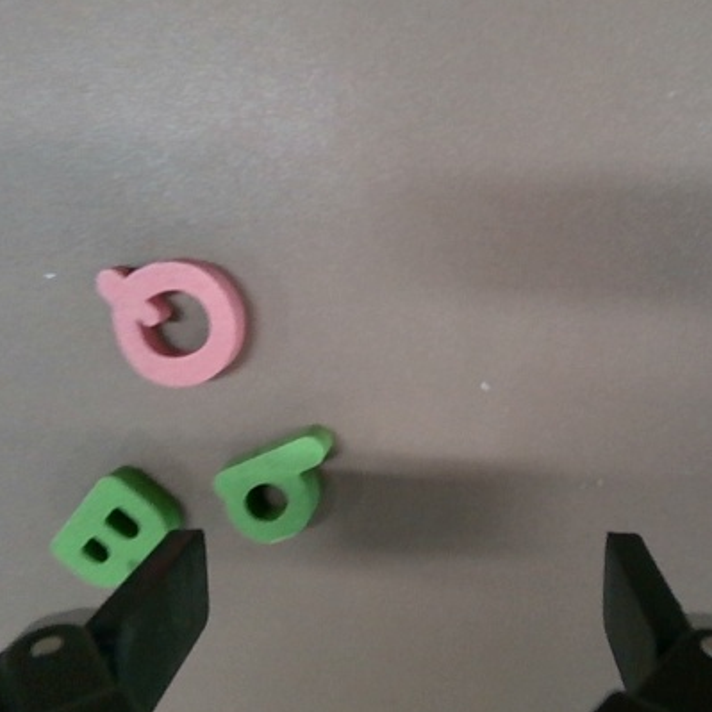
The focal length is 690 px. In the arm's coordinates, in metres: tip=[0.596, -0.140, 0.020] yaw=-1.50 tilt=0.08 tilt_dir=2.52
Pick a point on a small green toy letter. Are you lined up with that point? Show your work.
Small green toy letter: pixel (124, 518)
Going straight down, the gripper lands at: (416, 522)
Gap right in the image ≈ -0.081 m
Gap up in the image ≈ 0.002 m
Image right, in the arm's axes = (cos(yaw), sin(yaw)) = (cos(-1.50), sin(-1.50)) = (0.071, -0.997)
Image up, in the arm's axes = (-sin(yaw), cos(yaw)) = (0.997, 0.071)
Move = gap right · image right + gap up · image up = -0.081 · (0.071, -0.997) + 0.002 · (0.997, 0.071) = (-0.004, 0.081) m
Target = tip + move = (0.596, -0.140) + (-0.004, 0.081) = (0.592, -0.059) m
Distance to move = √((-0.004)² + 0.081²) = 0.081 m
Lined up (within 0.02 m)? 0.081 ≥ 0.02, so no
